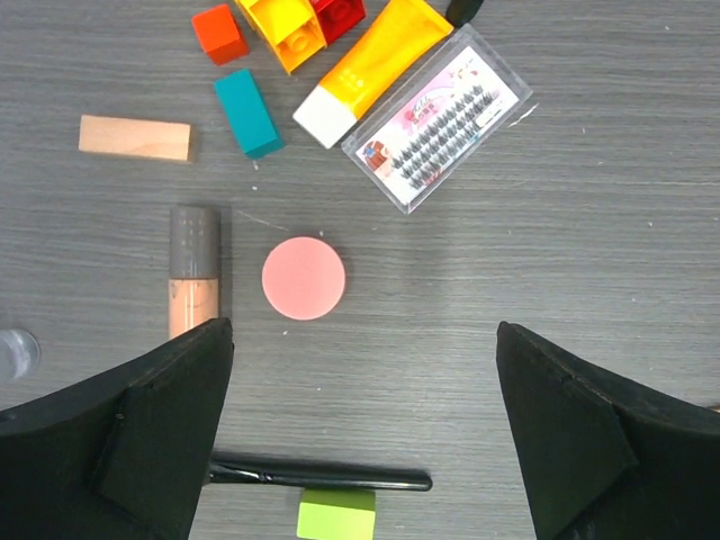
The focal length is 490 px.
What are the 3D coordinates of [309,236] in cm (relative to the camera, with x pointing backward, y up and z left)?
(-33.7, 2.3, 3.4)

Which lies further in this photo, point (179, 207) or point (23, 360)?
point (23, 360)

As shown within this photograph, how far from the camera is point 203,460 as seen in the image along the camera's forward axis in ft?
0.405

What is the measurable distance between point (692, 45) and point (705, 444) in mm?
368

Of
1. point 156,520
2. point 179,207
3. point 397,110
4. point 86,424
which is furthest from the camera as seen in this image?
point 397,110

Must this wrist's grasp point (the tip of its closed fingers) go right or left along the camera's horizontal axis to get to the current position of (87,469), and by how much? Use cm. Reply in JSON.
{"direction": "left", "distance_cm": 4.3}

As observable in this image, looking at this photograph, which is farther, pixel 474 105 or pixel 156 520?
pixel 474 105

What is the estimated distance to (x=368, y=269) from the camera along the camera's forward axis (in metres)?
0.335

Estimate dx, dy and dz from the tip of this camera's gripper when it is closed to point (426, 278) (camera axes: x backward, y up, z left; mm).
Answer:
(-184, 13, -45)

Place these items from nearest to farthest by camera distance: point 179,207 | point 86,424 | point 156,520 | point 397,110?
1. point 86,424
2. point 156,520
3. point 179,207
4. point 397,110

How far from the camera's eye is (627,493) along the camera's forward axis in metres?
0.073

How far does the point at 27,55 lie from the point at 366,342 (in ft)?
1.018

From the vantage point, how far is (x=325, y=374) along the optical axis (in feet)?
1.109

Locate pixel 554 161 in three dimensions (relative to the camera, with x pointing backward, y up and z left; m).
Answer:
(-0.328, 0.074, -0.133)

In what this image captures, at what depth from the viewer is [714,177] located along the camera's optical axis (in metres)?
0.323

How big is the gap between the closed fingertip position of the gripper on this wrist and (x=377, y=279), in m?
0.187

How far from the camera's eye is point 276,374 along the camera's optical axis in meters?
0.340

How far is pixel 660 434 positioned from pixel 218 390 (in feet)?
0.358

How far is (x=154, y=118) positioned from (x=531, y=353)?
316 mm

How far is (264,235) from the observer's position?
1.109 feet

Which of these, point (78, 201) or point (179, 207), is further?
point (78, 201)

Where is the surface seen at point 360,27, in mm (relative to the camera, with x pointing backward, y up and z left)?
(-332, 166, 0)

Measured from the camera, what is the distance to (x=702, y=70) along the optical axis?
1.058 feet

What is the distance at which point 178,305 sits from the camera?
1.024 feet

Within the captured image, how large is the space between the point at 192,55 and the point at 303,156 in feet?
0.341

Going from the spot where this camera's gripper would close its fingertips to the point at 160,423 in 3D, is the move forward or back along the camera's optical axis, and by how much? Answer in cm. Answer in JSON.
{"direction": "back", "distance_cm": 5.0}

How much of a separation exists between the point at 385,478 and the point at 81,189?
292 millimetres
